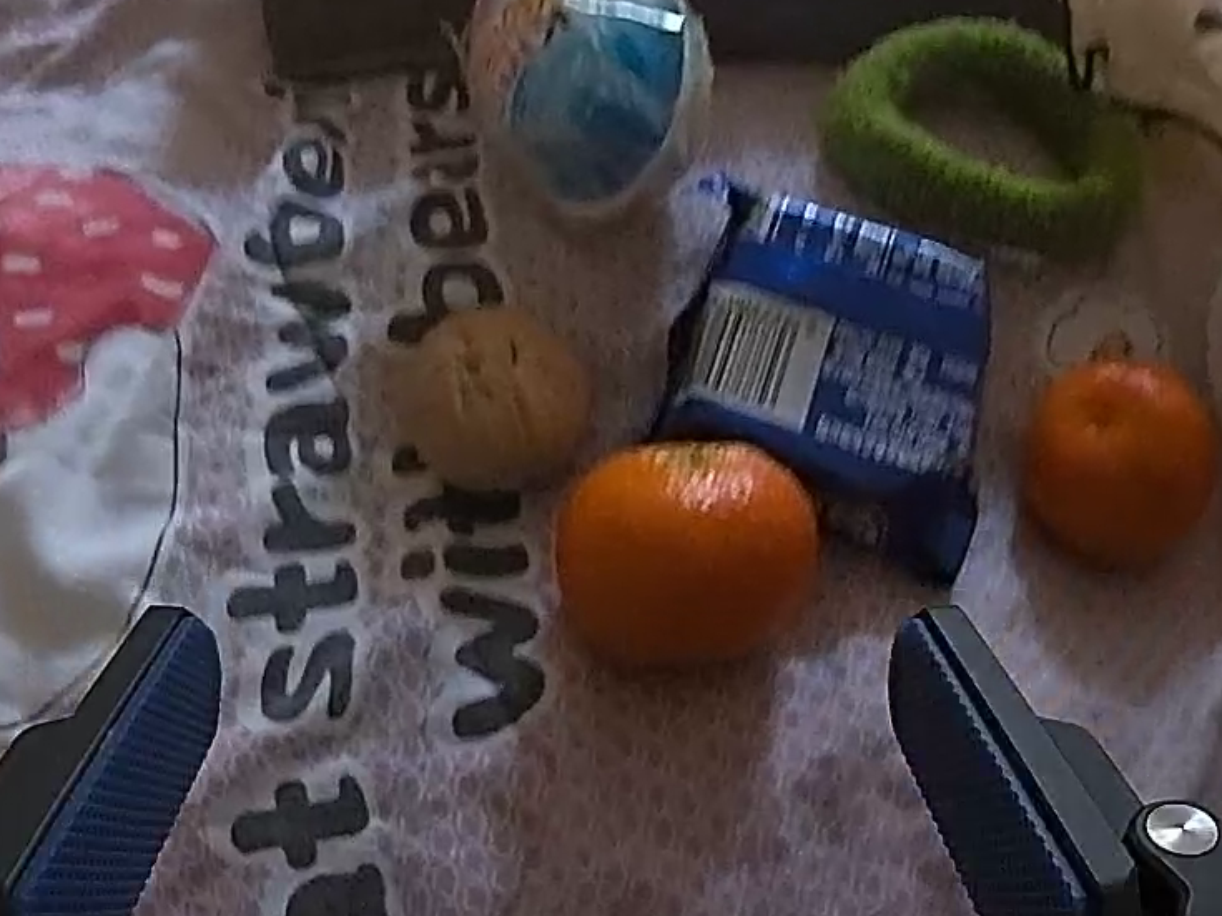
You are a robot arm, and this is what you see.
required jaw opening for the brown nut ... 0.03 meters
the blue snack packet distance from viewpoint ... 0.18 meters
